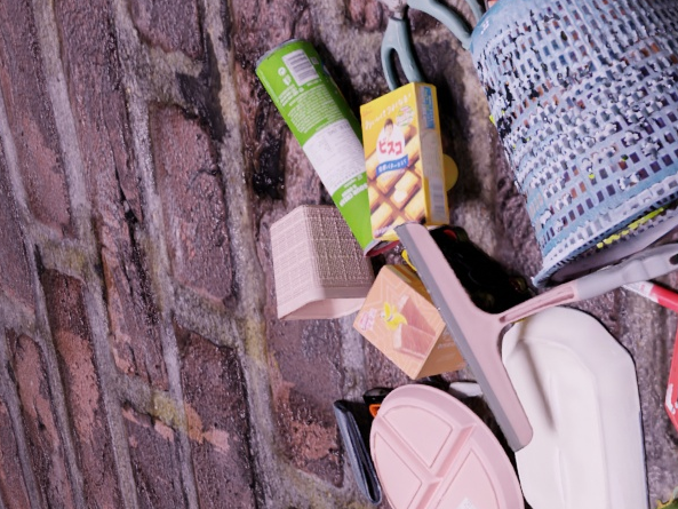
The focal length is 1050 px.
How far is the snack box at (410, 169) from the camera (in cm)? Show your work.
Edge pixels: (409, 83), (424, 225)
Physical size ≈ 14.0 cm
Size in the image = √((424 − 409)² + (225 − 83)²) = 143 px
Distance from the camera = focal length × physical size / size in the image = 1050 × 14.0 / 143 = 102.8 cm
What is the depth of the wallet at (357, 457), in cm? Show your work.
Edge pixels: (353, 400), (372, 503)
Physical size ≈ 12.8 cm
Size in the image = √((372 − 353)² + (503 − 400)²) = 105 px
Distance from the camera = focal length × physical size / size in the image = 1050 × 12.8 / 105 = 128.0 cm
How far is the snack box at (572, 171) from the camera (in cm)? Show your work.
Edge pixels: (567, 61), (567, 263)
Physical size ≈ 17.6 cm
Size in the image = 263 − 61 = 202 px
Distance from the camera = focal length × physical size / size in the image = 1050 × 17.6 / 202 = 91.5 cm
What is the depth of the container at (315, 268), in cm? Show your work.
Edge pixels: (321, 204), (321, 319)
Physical size ≈ 12.7 cm
Size in the image = 319 − 204 = 115 px
Distance from the camera = focal length × physical size / size in the image = 1050 × 12.7 / 115 = 116.0 cm
